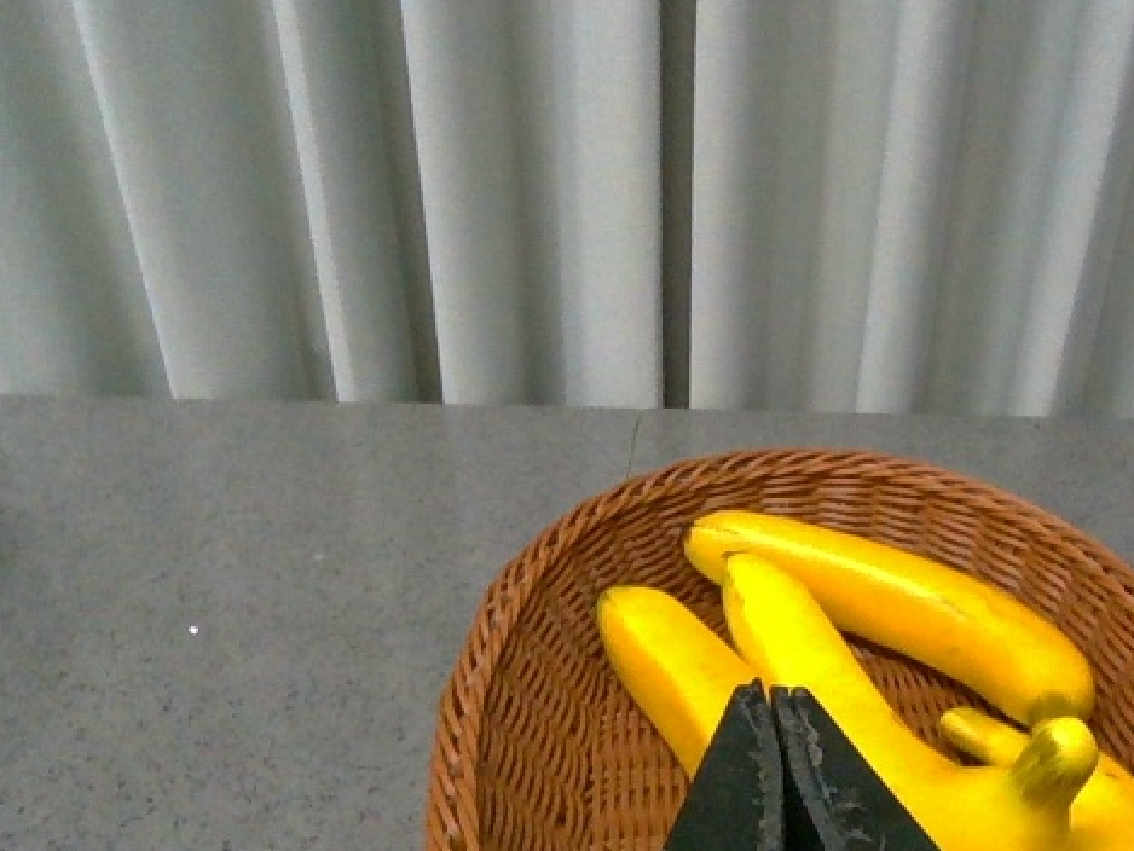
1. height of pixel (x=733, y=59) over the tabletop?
22.0 centimetres
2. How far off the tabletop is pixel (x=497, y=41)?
22.6 centimetres
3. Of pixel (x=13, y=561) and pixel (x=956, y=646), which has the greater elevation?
Pixel (x=956, y=646)
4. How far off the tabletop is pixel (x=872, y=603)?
4.2 centimetres
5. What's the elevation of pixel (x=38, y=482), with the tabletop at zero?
0.0 centimetres
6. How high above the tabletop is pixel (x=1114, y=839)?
4.9 centimetres
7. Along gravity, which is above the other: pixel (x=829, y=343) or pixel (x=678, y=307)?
Pixel (x=678, y=307)
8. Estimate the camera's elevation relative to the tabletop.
27.4 centimetres
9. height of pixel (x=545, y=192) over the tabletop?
13.6 centimetres
